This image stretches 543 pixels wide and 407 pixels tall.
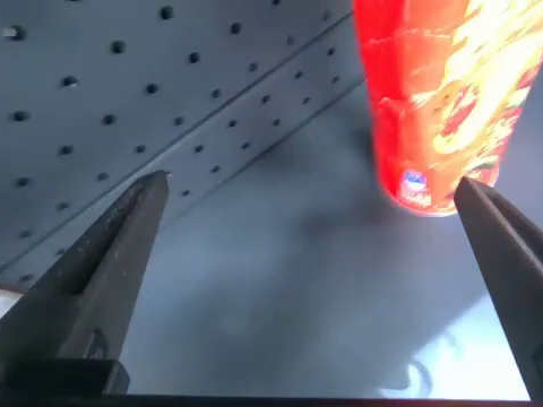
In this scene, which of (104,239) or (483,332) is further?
(483,332)

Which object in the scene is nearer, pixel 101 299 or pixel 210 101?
pixel 101 299

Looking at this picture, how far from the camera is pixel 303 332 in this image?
19.9cm

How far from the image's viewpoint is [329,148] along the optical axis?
0.245 meters

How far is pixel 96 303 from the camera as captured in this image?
8.1cm

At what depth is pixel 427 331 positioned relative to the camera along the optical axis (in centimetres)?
18.3

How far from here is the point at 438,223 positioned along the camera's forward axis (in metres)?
0.206

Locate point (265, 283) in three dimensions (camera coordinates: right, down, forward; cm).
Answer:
(-0.4, 4.7, 21.7)

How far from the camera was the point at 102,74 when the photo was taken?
6.27 inches

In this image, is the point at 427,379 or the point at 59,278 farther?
the point at 427,379

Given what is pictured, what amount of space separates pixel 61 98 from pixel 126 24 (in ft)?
0.136

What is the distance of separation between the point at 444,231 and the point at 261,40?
14.2cm

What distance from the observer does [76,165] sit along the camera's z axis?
0.183m

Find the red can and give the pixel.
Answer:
[451,102]

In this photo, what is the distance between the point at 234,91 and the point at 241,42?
2.7 centimetres

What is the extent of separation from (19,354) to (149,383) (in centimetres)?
16.2

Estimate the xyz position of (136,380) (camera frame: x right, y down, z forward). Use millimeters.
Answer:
(-77, 102, 211)

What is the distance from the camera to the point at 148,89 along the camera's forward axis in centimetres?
17.6
